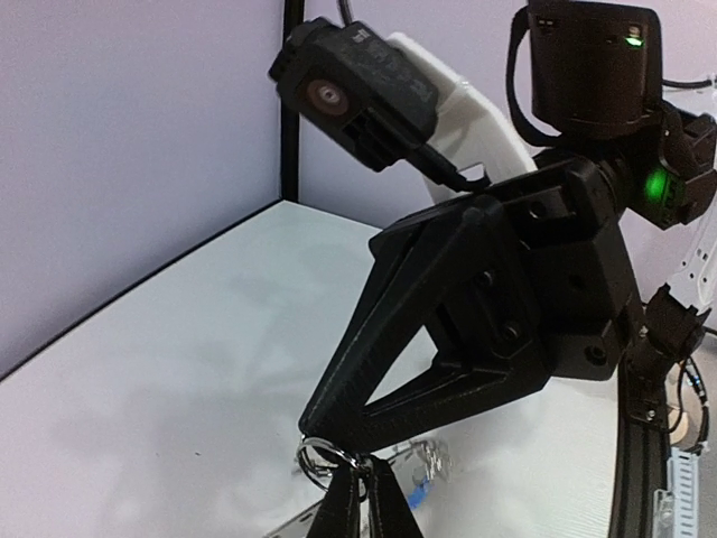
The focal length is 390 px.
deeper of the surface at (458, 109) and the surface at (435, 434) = The surface at (435, 434).
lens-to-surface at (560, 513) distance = 11.4 inches.
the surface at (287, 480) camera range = 12.7 inches.
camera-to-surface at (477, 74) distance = 22.5 inches.
